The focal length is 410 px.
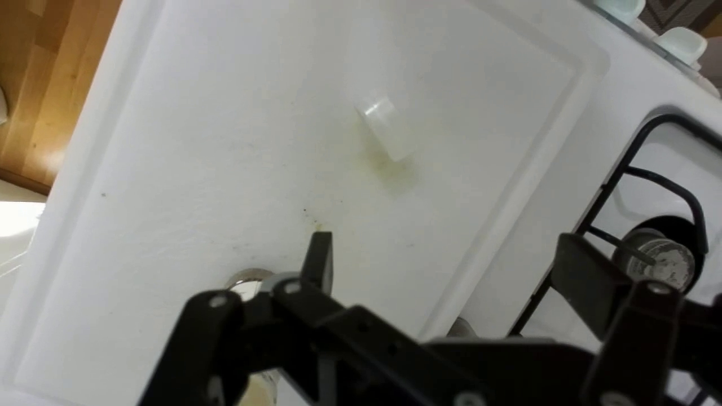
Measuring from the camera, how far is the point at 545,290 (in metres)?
0.368

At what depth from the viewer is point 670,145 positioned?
13.99 inches

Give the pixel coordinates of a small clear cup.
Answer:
(388,128)

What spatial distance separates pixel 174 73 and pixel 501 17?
0.675 ft

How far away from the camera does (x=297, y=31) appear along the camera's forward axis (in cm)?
25.1

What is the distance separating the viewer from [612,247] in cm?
38.9

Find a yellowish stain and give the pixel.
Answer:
(391, 168)

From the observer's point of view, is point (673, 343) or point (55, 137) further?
point (55, 137)

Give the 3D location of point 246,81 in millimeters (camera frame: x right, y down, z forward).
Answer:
(-72, -75, 254)

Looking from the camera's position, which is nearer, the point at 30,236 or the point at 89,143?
the point at 89,143

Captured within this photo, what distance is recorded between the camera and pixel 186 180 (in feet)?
0.867

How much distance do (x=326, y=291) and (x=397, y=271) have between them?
0.170m

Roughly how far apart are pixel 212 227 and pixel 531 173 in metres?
0.223

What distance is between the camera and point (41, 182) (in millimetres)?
1200

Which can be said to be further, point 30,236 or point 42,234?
point 30,236

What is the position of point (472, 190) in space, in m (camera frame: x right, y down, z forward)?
(0.076, -0.010, 0.291)

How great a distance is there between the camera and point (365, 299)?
0.303 m

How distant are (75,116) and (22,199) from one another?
0.262 m

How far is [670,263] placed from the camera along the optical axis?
38.8cm
